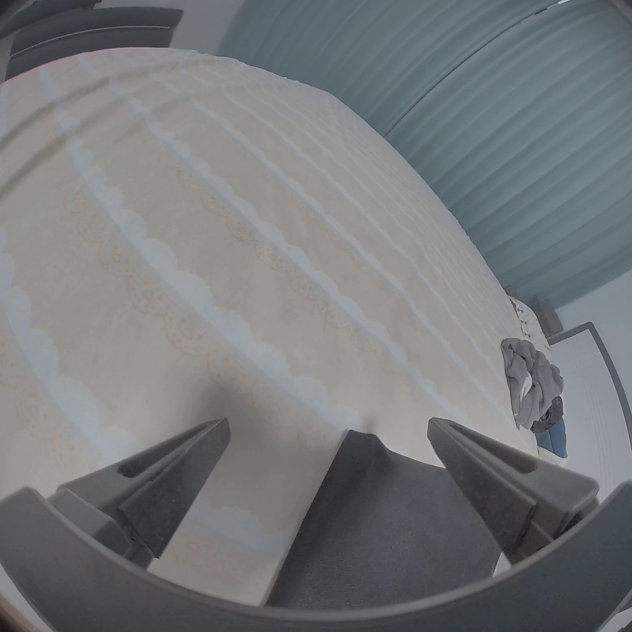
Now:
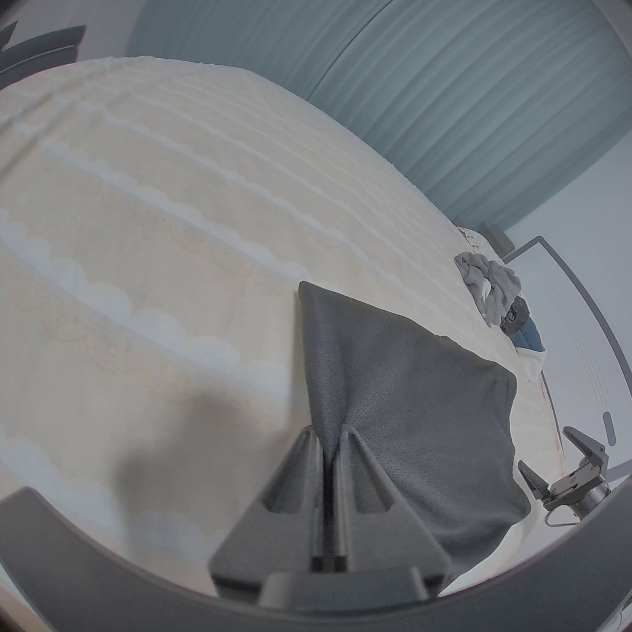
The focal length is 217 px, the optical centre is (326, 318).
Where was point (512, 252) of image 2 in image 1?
[559, 334]
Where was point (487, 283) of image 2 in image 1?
[529, 379]
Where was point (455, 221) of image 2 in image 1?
[508, 289]
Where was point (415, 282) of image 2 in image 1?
[453, 388]
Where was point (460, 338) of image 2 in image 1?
hidden
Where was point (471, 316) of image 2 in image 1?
[502, 420]
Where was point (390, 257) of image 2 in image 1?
[433, 355]
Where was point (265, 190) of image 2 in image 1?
[305, 258]
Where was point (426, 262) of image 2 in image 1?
[471, 354]
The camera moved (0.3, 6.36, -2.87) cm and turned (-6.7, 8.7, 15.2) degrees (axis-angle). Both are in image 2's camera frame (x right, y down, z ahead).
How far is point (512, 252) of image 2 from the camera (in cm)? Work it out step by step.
Same point in image 1: (559, 334)
Lens distortion: too large to triangulate
Depth ≈ 121.4 cm
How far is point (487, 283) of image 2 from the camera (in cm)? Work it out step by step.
Same point in image 1: (529, 379)
Lens distortion: too large to triangulate
Depth ≈ 46.8 cm
